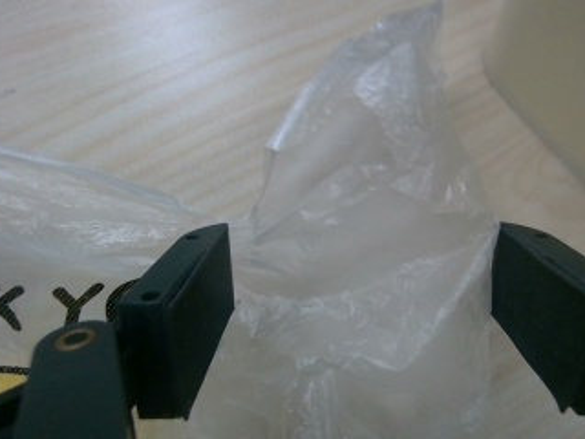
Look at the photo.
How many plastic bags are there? There is one plastic bag.
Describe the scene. A crumpled, translucent plastic bag lies on a light surface with a wood grain. Two dark gripper jaws are on either side of part of it. A smooth, cream-coloured object is partly visible at the top right.
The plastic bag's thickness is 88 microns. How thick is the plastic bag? The plastic bag is 88 microns thick.
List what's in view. Plastic bag, wood-grain surface, dark gripper jaws, cream-coloured object
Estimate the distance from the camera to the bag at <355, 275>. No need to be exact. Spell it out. Eleven centimetres.
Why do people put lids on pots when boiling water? A lid keeps the heat in, so the water boils faster.
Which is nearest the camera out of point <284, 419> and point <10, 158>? Point <284, 419>.
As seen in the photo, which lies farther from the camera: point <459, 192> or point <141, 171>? Point <141, 171>.
